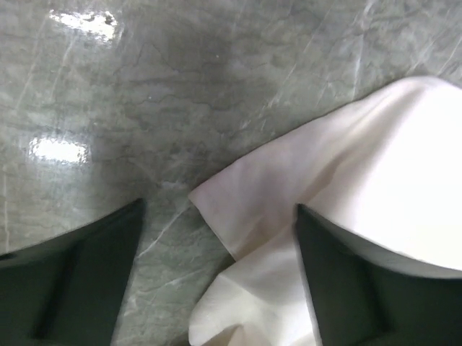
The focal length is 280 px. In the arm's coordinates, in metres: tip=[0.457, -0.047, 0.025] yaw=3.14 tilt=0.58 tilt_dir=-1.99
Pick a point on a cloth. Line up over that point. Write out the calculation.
Cloth: pixel (374, 165)
Spot straight below the gripper: (214, 199)
Gap right in the picture ≈ 0.096 m
Gap up in the picture ≈ 0.016 m
Picture right, in the arm's axes = (cos(yaw), sin(yaw)) = (cos(3.14), sin(3.14)) = (-1.000, 0.002)
Picture up, in the arm's axes = (-sin(yaw), cos(yaw)) = (-0.002, -1.000)
Move = gap right · picture right + gap up · picture up = 0.096 · (-1.000, 0.002) + 0.016 · (-0.002, -1.000) = (-0.096, -0.016) m
New position = tip + move = (0.457, -0.047) + (-0.096, -0.016) = (0.361, -0.063) m
Distance to move = √((-0.096)² + (-0.016)²) = 0.097 m
Already lined up (within 0.02 m)? 0.097 ≥ 0.02, so no
